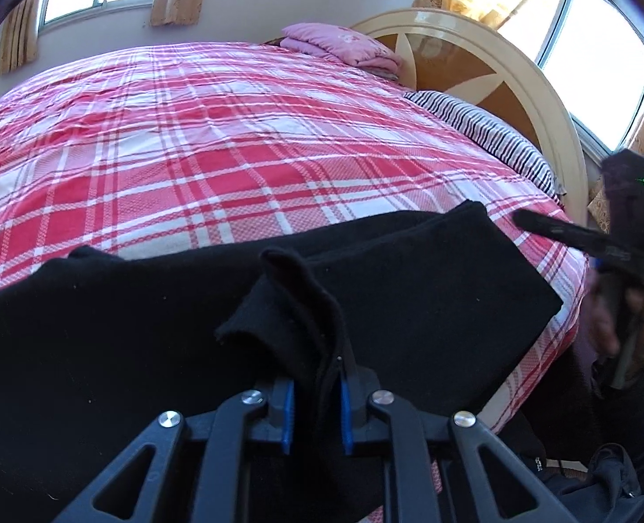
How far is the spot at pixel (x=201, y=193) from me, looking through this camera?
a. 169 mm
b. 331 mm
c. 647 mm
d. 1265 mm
a
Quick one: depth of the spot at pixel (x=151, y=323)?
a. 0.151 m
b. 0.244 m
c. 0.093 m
c
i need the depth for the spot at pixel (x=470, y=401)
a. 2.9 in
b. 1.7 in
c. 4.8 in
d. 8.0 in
c
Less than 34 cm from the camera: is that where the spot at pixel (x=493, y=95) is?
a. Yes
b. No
b
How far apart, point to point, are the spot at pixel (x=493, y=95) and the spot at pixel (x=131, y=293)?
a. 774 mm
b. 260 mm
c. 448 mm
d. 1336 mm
d
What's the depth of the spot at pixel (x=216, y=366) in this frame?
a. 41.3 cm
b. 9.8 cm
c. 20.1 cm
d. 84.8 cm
b
